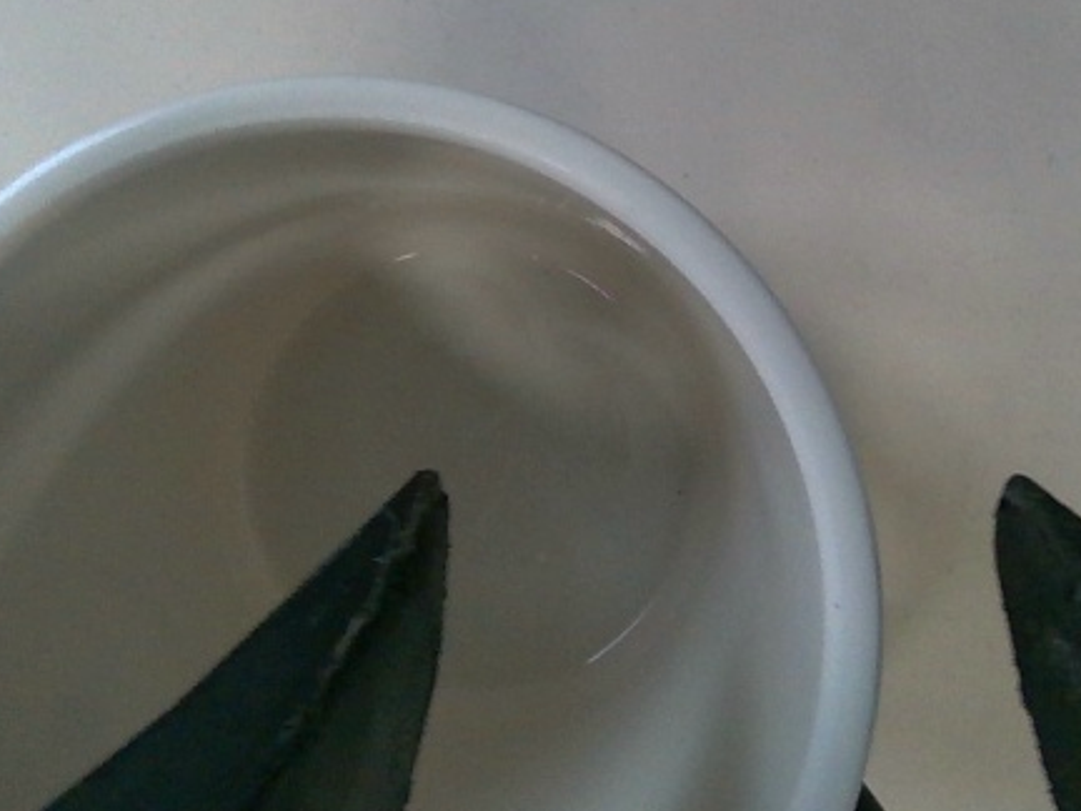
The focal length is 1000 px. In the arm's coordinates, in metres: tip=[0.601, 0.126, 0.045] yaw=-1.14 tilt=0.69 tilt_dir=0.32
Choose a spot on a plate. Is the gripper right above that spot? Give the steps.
Plate: pixel (1042, 168)
Spot straight below the gripper: (719, 503)
Error right in the picture ~ 0.069 m
Error up in the picture ~ 0.055 m
Picture right, in the arm's axes = (cos(yaw), sin(yaw)) = (cos(-1.14), sin(-1.14)) = (0.418, -0.909)
Picture up, in the arm's axes = (-sin(yaw), cos(yaw)) = (0.909, 0.418)
Move = error right * picture right + error up * picture up = 0.069 * (0.418, -0.909) + 0.055 * (0.909, 0.418) = (0.079, -0.040) m
Goal = tip + move = (0.601, 0.126) + (0.079, -0.040) = (0.680, 0.086) m
Distance to move = sqrt(0.079**2 + (-0.040)**2) = 0.089 m
Lined up (within 0.02 m)? 0.089 >= 0.02, so no
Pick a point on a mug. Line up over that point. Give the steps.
Mug: pixel (591, 319)
Spot straight below the gripper: (719, 503)
Error right in the picture ~ -0.010 m
Error up in the picture ~ 0.027 m
Picture right, in the arm's axes = (cos(yaw), sin(yaw)) = (cos(-1.14), sin(-1.14)) = (0.418, -0.909)
Picture up, in the arm's axes = (-sin(yaw), cos(yaw)) = (0.909, 0.418)
Move = error right * picture right + error up * picture up = -0.010 * (0.418, -0.909) + 0.027 * (0.909, 0.418) = (0.020, 0.020) m
Goal = tip + move = (0.601, 0.126) + (0.020, 0.020) = (0.621, 0.146) m
Distance to move = sqrt(0.020**2 + 0.020**2) = 0.028 m
Lined up before the move (within 0.02 m)? 0.028 >= 0.02, so no
